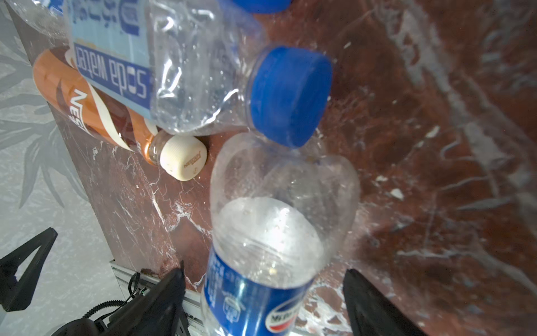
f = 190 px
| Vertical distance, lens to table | 0.099 m |
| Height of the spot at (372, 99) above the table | 0.000 m |
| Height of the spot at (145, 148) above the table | 0.036 m |
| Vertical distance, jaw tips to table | 0.041 m |
